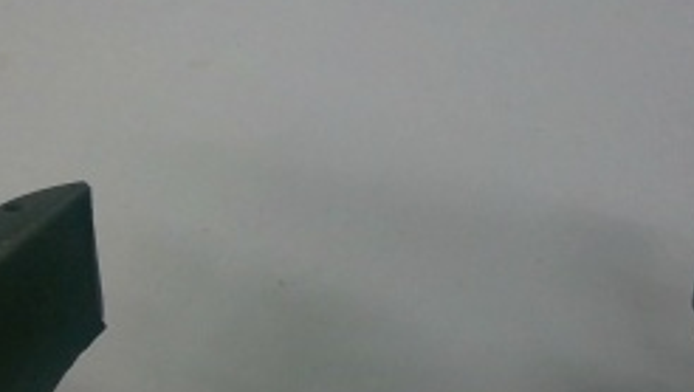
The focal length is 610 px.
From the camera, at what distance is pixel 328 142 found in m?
0.146

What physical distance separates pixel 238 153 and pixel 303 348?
5.0 centimetres

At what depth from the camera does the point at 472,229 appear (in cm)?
13.1

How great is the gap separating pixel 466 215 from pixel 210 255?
0.056 m

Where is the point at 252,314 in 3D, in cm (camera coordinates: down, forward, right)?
(2.4, 12.4, -1.9)

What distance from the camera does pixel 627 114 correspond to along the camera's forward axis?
145 mm

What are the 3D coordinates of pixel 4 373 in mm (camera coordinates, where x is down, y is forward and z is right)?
(20, 68, -38)

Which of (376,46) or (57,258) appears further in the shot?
(376,46)

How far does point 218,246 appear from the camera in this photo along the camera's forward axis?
132 mm

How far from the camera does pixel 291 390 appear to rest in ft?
0.379

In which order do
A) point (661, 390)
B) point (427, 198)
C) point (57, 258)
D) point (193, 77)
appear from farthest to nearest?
1. point (193, 77)
2. point (427, 198)
3. point (661, 390)
4. point (57, 258)

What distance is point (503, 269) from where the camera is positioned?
4.96 inches

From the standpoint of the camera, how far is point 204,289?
0.418 ft

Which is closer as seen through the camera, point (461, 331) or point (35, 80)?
point (461, 331)

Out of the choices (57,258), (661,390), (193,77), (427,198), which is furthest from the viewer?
(193,77)

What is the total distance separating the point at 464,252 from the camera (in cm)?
12.8

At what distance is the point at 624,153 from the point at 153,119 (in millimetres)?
113

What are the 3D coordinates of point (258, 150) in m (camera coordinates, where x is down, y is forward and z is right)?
(-0.011, 0.145, -0.021)

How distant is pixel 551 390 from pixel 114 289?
89 mm

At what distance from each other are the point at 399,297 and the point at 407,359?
13 mm

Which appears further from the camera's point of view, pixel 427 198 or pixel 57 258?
pixel 427 198

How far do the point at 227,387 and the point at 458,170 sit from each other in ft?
0.221

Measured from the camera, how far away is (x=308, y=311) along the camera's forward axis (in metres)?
0.124
